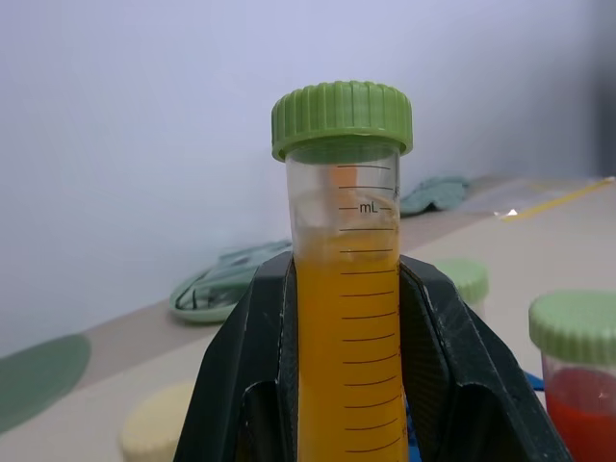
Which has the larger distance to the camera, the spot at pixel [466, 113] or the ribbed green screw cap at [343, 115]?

the spot at pixel [466, 113]

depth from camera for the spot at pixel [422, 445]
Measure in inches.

2.8 in

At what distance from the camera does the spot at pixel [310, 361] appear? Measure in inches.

3.4 in

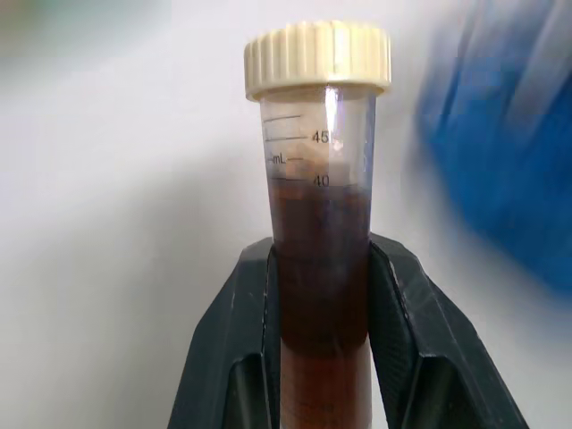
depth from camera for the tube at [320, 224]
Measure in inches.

3.0 in

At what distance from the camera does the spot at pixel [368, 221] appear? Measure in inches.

3.2 in

